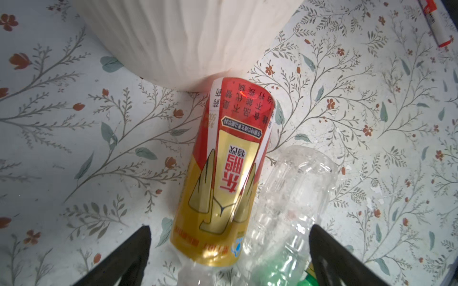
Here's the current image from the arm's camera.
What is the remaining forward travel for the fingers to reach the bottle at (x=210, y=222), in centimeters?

2.1 centimeters.

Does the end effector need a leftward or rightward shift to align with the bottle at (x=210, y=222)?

Left.

